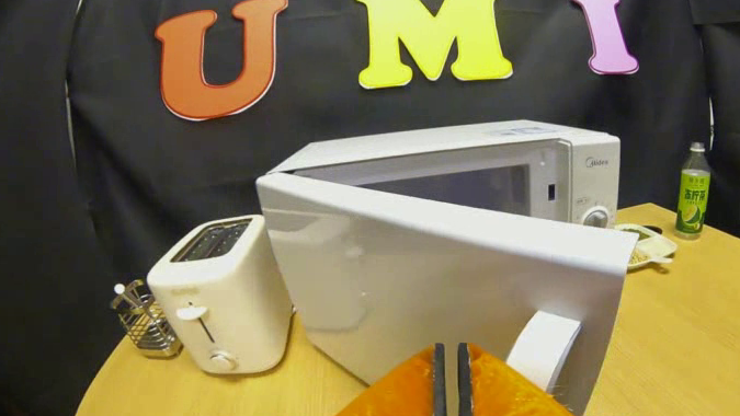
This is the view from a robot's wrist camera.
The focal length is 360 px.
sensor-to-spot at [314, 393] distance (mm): 349
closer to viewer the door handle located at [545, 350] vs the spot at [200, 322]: door handle located at [545, 350]
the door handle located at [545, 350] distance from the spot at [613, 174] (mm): 331
